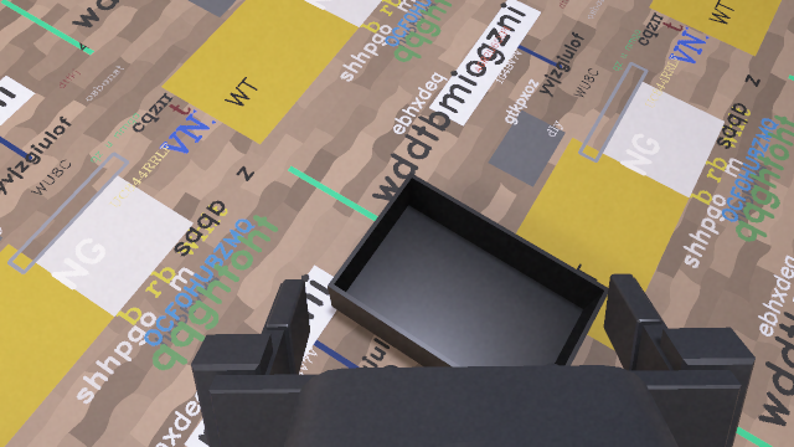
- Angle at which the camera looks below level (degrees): 66
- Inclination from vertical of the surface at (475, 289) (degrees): 90
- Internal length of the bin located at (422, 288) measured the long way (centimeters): 12
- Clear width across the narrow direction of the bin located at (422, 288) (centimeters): 7
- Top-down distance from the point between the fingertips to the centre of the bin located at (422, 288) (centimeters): 5
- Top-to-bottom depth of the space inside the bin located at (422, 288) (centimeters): 3
